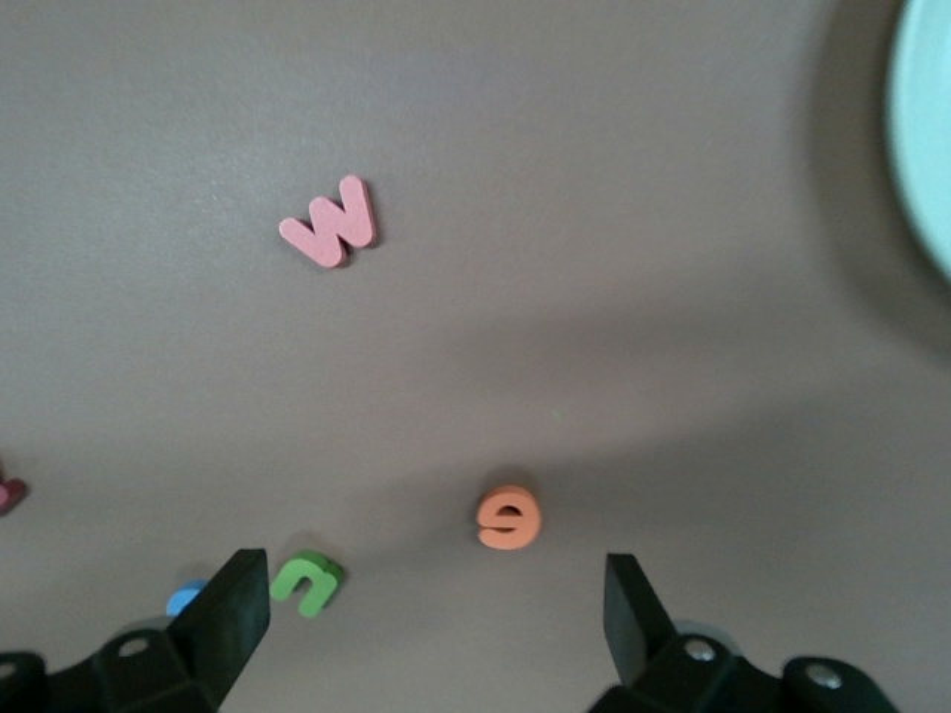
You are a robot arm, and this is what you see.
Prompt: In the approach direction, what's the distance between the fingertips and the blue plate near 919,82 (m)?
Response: 0.047 m

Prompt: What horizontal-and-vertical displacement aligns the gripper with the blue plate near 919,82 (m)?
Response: 0.161 m to the right, 0.149 m up

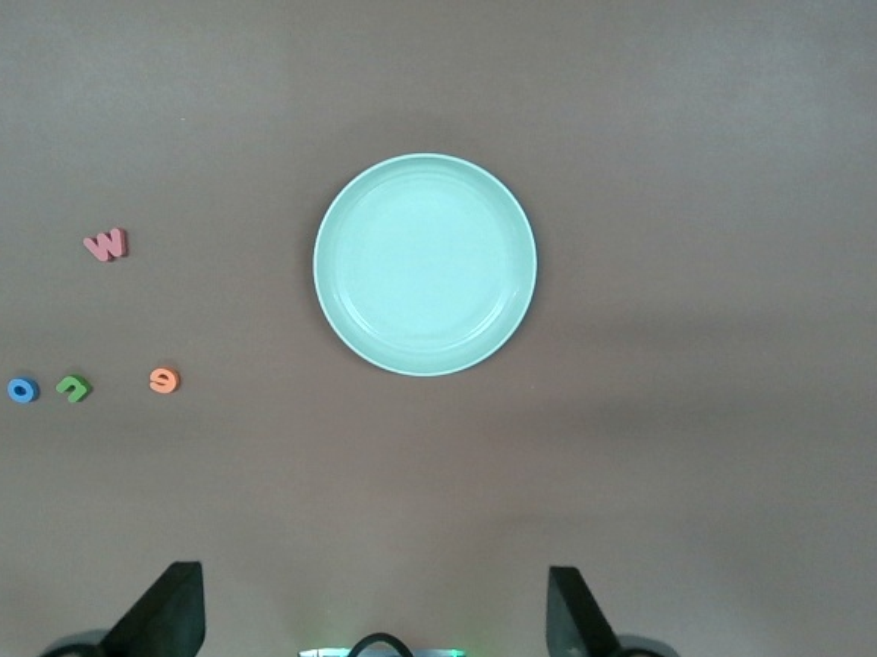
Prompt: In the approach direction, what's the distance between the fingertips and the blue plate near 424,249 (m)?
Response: 0.390 m

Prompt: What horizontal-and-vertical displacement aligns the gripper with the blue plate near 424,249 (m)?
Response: 0.019 m to the right, 0.122 m up

